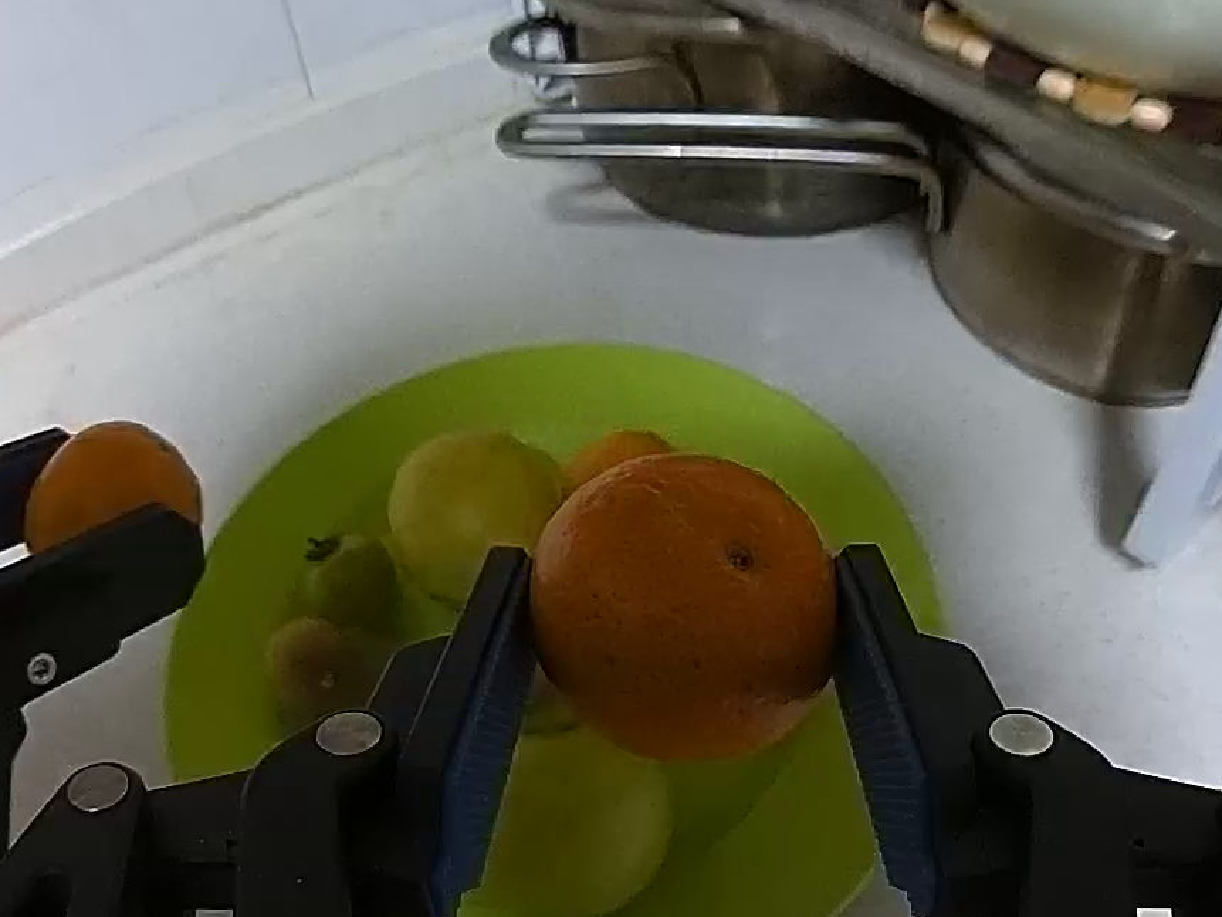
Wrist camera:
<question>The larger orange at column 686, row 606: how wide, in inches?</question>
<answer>1.5</answer>
